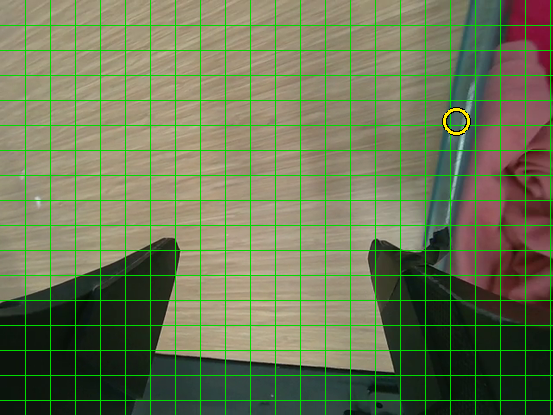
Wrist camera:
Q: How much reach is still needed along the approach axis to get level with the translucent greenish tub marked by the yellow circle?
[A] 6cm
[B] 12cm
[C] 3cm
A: [A] 6cm
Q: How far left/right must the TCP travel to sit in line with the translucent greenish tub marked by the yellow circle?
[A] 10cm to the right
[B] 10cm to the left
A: [A] 10cm to the right
